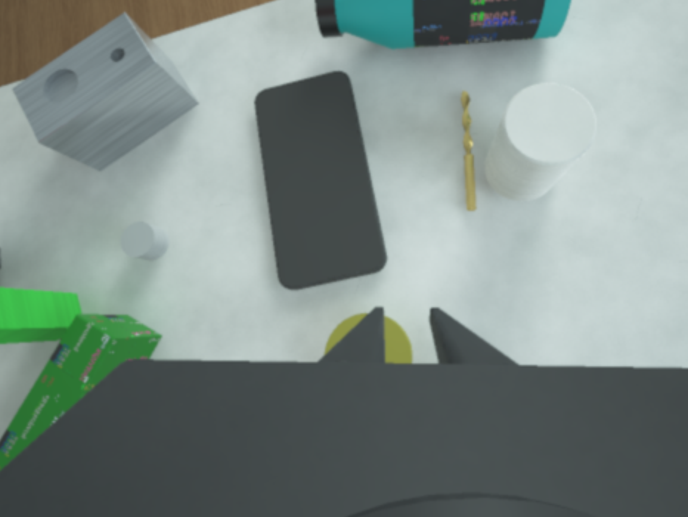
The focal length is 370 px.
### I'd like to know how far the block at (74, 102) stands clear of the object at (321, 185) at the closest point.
47 millimetres

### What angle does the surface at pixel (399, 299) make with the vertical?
90 degrees

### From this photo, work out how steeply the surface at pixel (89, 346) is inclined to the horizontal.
0 degrees

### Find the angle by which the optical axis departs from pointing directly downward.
15 degrees

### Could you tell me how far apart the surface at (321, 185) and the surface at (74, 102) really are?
164 millimetres

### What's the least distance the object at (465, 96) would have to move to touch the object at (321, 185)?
56 millimetres

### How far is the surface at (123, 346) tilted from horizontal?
90 degrees

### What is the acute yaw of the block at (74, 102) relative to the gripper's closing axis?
36 degrees

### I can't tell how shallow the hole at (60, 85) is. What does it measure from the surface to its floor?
4 millimetres

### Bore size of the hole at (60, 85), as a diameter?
25 millimetres

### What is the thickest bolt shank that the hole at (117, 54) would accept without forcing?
10 millimetres

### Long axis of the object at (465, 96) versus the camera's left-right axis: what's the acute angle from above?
89 degrees

